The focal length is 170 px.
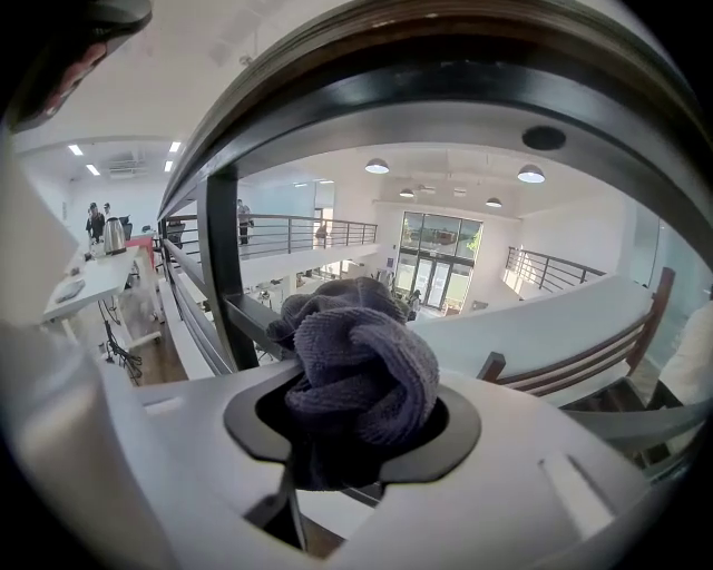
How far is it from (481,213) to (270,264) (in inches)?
217.50

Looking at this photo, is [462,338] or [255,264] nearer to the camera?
[462,338]

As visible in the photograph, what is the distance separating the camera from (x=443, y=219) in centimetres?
501.4

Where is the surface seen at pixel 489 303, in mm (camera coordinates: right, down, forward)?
(4434, 727, 4688)

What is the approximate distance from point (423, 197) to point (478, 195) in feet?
5.367

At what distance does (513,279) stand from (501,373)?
3.965 meters

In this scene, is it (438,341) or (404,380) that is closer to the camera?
(404,380)

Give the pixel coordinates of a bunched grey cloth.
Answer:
(360,366)

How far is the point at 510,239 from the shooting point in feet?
12.746

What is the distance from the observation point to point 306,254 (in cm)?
323.5

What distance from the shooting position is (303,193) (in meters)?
4.455

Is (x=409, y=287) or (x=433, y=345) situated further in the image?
(x=409, y=287)

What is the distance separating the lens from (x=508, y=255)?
13.263ft

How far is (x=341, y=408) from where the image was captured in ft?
0.344

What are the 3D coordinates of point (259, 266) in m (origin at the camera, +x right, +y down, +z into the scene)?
(-1.482, -0.228, 2.399)

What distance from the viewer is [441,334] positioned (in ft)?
3.953

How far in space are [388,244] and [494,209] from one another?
3.610m

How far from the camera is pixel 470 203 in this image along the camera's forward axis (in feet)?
13.455
